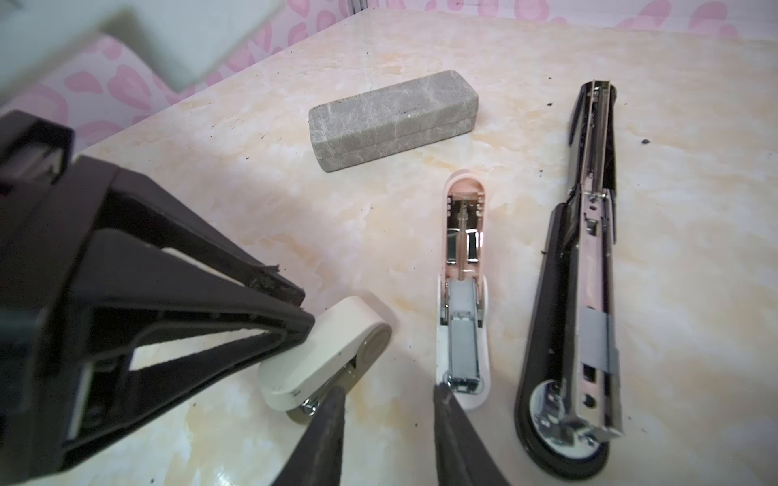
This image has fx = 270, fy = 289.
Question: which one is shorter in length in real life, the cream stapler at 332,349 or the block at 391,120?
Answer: The cream stapler

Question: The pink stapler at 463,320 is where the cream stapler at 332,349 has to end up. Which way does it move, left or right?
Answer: Right

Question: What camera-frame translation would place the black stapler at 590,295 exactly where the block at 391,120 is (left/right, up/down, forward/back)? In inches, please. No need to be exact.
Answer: Left: 4 inches; up: 5 inches; forward: 4 inches

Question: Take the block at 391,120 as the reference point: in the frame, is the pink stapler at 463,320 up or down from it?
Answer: Down

